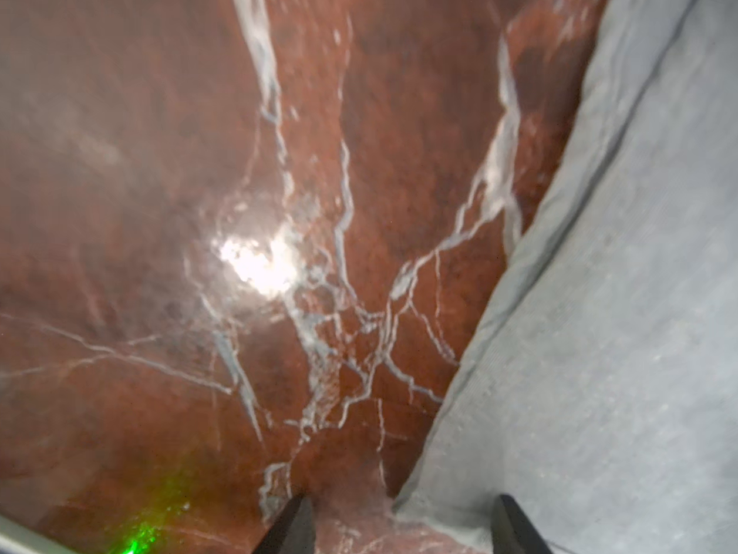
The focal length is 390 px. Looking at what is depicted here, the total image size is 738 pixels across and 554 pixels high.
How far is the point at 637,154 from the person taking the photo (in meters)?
0.072

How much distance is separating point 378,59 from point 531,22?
0.027m

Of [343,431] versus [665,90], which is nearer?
[665,90]

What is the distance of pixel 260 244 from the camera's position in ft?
0.264

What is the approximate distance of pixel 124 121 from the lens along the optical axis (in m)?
0.076

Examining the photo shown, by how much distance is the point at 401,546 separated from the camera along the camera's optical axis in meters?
0.099

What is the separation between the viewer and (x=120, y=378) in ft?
0.295

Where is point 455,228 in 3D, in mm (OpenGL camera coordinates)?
(17, 9, -78)

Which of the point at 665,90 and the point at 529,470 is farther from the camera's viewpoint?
the point at 529,470

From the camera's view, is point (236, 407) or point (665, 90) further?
point (236, 407)

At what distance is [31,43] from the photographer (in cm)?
7.4

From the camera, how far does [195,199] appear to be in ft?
0.259

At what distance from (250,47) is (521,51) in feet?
0.155

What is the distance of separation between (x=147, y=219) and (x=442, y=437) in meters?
0.076

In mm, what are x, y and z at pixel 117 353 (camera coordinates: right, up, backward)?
(-53, -15, -88)

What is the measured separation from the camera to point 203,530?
100 mm

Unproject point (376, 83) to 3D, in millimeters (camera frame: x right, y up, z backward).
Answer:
(2, 32, -72)

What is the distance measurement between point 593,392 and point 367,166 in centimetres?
6.8

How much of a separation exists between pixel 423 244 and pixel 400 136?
0.77 inches

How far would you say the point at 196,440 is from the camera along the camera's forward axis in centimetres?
9.3

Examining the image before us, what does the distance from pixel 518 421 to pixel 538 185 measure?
0.050 m
